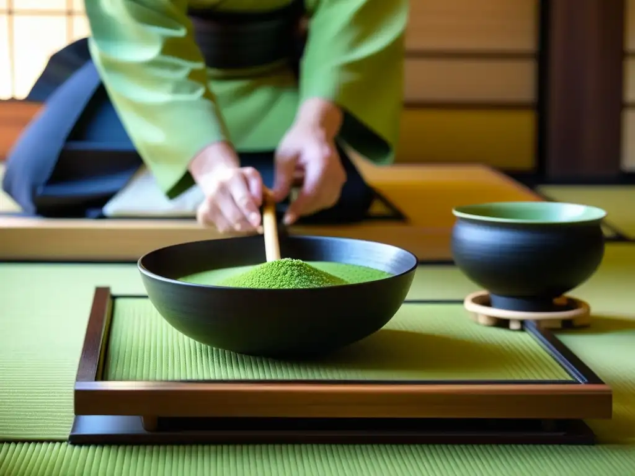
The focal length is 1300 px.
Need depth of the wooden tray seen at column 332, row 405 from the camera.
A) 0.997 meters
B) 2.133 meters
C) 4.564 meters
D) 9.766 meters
A
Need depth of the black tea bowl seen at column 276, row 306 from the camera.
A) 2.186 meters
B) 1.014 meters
B
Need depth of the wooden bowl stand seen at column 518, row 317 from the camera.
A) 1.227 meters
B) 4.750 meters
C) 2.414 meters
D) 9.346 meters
A
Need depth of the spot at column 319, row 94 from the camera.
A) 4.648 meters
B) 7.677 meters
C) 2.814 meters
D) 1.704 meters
D
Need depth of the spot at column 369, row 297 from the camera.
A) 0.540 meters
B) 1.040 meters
B
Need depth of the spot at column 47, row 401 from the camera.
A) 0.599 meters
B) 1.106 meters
B
